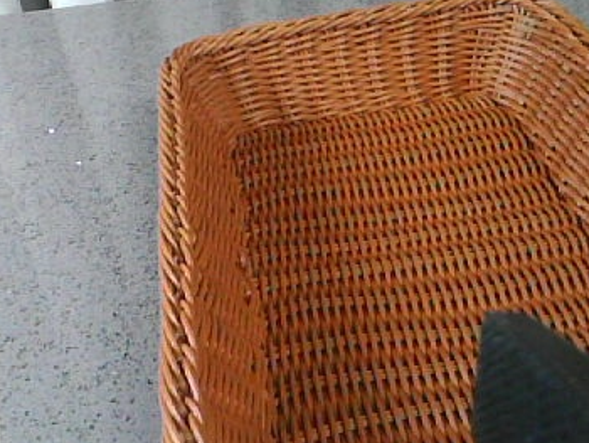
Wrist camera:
Input: Find the real distance, not the image one, between the point at (69,206) and the brown wicker basket at (202,305). (Unit: cm) A rough figure will do.
Output: ~18 cm
Input: Now determine: the brown wicker basket at (202,305) or the point at (69,206), which is farther from the camera?
Output: The point at (69,206)
Input: I'd like to know which is nearer the camera: the point at (308,206) or the point at (182,346).
Output: The point at (182,346)
Input: How far does the point at (424,88) sit from the point at (182,346) (cm)? A rough figure will do.
Output: ~27 cm
Input: the depth at the point at (152,356) (cm)? A rough figure will do.
Output: ~40 cm
